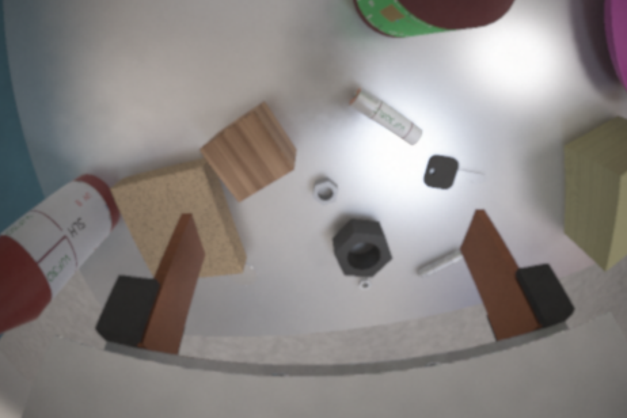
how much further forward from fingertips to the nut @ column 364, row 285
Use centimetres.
That'd be 7.1cm.
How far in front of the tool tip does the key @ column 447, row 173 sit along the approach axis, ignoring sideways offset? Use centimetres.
Around 9.1cm forward.
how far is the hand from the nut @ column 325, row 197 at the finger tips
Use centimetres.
10.0cm in a straight line.
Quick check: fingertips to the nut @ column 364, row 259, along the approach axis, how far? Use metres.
0.071m from the fingertips.
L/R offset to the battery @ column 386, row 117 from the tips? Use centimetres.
3.6cm to the right or so.
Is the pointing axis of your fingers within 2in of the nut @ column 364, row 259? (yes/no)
no
